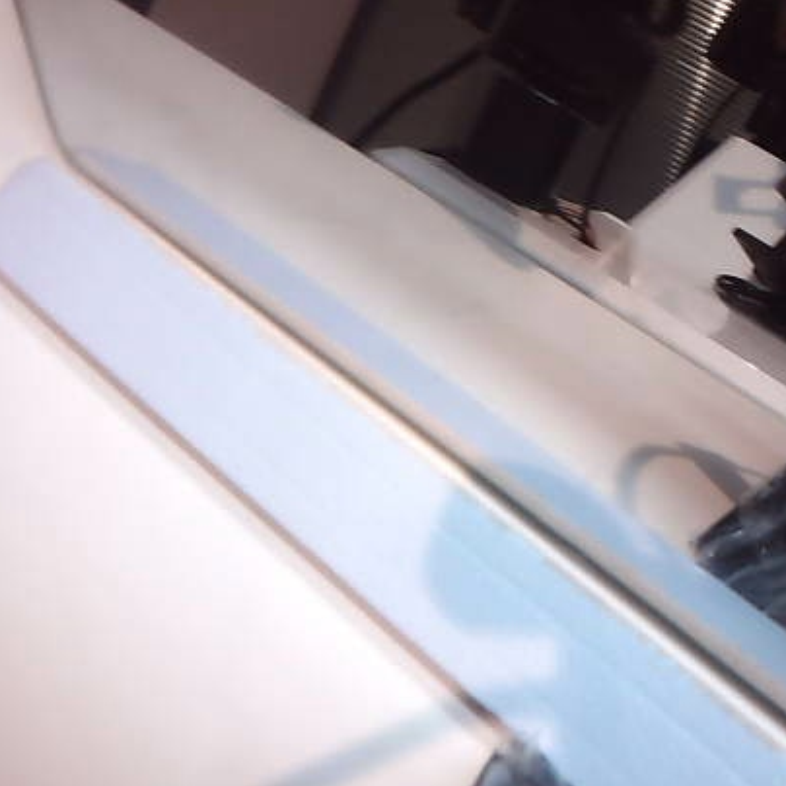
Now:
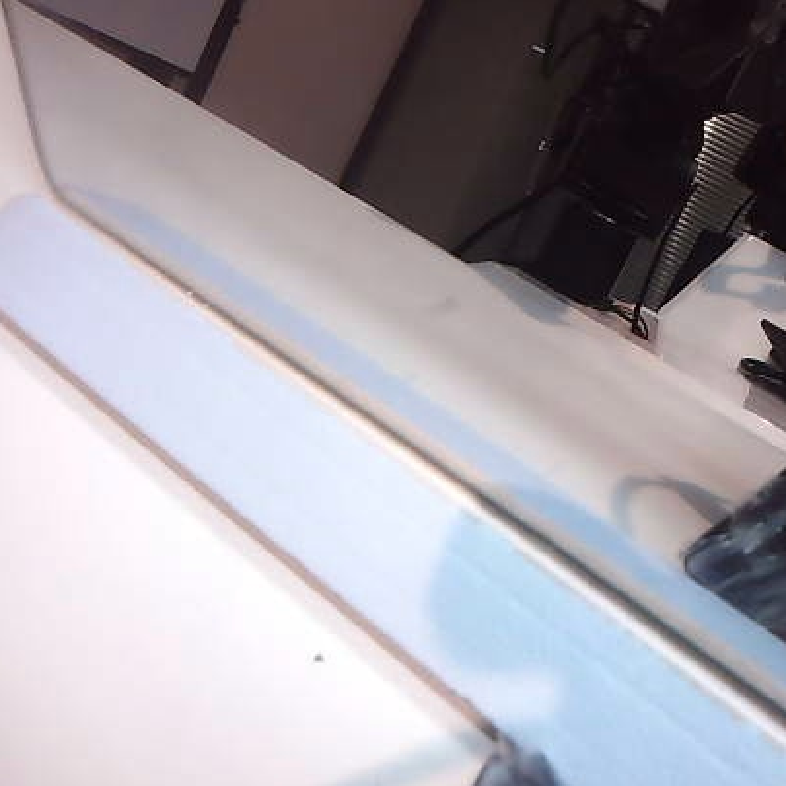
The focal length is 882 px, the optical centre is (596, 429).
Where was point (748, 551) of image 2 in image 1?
moved
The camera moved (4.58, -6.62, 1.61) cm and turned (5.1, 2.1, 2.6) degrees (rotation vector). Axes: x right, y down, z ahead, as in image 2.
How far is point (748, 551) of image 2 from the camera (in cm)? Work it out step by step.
Match in image 1: it moved, so can't triangulate
Estimated depth ≈ 9.9 cm
